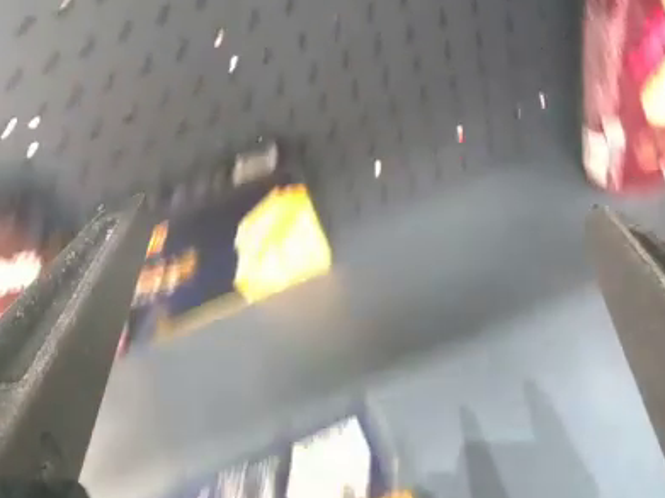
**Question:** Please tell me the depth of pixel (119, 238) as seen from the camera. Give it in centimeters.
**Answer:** 10.0 cm

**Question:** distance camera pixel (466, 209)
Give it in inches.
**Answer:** 18.1 in

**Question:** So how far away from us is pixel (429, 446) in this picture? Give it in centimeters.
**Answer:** 32.6 cm

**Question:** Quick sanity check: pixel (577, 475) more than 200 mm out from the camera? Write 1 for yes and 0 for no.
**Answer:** 1

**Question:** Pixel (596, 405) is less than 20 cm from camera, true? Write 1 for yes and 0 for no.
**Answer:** 0

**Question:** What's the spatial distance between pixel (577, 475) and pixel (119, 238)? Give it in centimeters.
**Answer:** 28.5 cm

